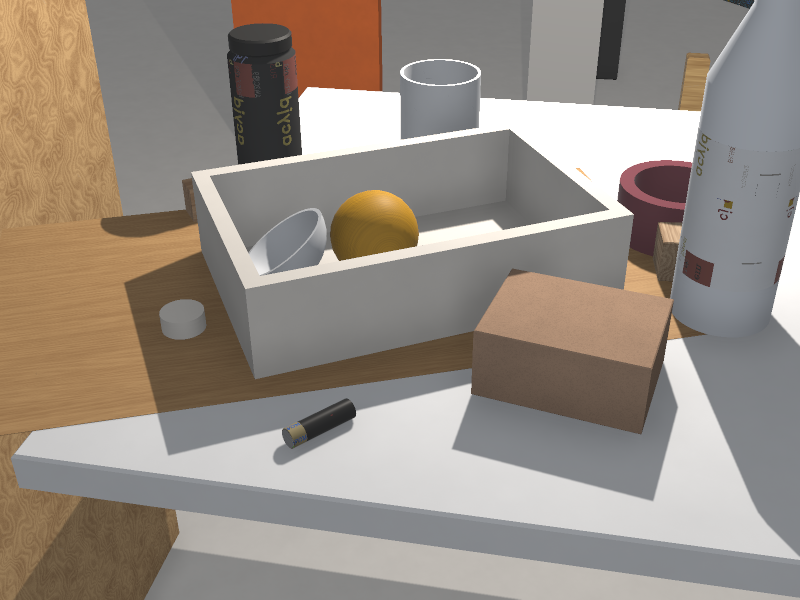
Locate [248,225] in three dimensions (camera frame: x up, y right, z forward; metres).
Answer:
(0.064, -0.130, 0.837)

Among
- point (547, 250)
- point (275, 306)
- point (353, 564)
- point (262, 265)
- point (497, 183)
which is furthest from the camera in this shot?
point (353, 564)

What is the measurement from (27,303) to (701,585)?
1.224 metres

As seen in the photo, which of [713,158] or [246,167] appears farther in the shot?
[246,167]

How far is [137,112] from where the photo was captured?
339.7cm

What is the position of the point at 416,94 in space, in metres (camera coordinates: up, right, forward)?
(0.188, 0.015, 0.891)

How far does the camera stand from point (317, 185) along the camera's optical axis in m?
0.841

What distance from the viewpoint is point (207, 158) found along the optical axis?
3057 mm

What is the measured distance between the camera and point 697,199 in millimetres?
696

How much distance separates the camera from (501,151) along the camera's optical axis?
891 millimetres

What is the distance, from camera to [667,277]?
796 mm

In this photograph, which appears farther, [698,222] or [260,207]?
[260,207]

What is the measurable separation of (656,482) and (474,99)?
43.6cm

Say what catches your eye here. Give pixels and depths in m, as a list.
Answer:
- jar [264, 92]: 0.884 m
- bowl [289, 241]: 0.814 m

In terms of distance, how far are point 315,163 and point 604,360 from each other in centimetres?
33.2

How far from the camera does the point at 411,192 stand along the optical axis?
87.9 centimetres

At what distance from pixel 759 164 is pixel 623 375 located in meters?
0.176

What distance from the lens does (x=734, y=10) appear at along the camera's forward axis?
4417 millimetres
